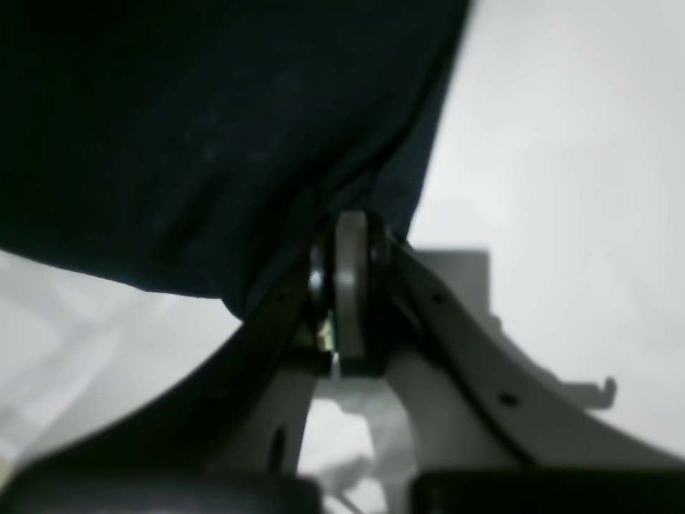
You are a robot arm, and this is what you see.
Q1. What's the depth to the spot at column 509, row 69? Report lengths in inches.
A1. approx. 5.7 inches

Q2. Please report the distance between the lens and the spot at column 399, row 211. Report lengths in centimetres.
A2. approx. 15.2 centimetres

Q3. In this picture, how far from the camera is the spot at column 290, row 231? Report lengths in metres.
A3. approx. 0.159 metres

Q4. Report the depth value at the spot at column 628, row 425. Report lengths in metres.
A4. approx. 0.158 metres

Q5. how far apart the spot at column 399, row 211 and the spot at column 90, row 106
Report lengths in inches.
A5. approx. 5.4 inches

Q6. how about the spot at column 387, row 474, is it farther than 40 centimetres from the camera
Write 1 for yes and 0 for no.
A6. 0

